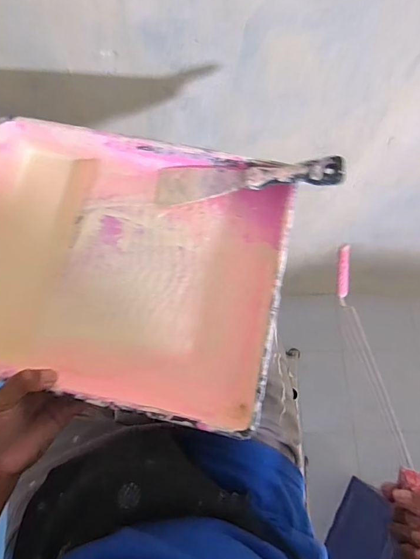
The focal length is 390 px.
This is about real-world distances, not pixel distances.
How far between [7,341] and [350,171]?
2.432ft

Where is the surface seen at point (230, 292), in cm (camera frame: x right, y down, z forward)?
(2.0, 1.2, 42.0)

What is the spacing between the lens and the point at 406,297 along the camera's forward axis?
2.095 metres

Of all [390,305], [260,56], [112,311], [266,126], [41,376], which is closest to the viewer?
[41,376]

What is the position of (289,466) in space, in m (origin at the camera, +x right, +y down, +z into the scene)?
(0.082, 0.196, 0.448)

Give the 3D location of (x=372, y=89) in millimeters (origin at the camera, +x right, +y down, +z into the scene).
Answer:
(248, -293, 588)

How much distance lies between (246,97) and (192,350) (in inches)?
16.19

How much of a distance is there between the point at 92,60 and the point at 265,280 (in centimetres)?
38.3

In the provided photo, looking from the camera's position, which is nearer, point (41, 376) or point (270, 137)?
point (41, 376)

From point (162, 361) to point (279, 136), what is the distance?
491mm

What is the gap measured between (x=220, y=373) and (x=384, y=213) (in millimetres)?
868

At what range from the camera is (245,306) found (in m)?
0.413

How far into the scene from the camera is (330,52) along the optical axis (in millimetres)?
513

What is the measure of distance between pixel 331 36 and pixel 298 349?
193.4 centimetres

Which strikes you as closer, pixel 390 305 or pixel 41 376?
pixel 41 376

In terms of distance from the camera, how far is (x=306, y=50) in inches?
20.03

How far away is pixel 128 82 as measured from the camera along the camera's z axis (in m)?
0.555

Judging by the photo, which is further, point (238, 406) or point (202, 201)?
point (202, 201)

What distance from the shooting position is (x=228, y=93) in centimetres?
58.6

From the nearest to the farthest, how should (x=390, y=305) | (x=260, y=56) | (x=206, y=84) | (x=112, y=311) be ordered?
(x=112, y=311) < (x=260, y=56) < (x=206, y=84) < (x=390, y=305)

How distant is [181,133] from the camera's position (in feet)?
2.232

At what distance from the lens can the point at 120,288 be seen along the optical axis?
43.5cm

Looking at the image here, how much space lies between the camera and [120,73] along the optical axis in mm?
530
